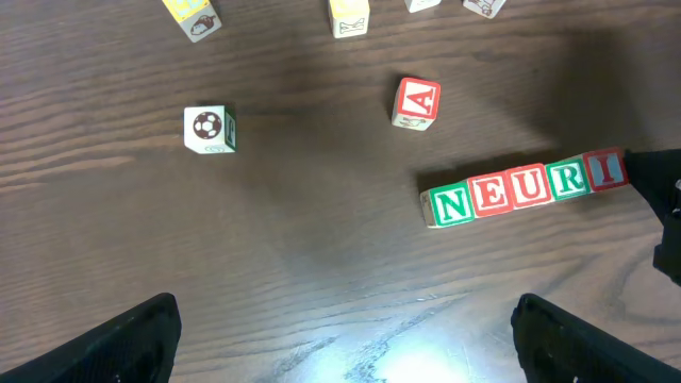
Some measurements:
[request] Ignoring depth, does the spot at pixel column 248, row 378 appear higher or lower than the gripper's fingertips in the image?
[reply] lower
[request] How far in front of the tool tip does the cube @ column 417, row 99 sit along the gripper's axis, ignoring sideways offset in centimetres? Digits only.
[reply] 20
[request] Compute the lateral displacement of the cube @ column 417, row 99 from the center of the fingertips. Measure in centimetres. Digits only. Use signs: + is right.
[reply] 6
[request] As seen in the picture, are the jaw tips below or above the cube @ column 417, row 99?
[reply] below
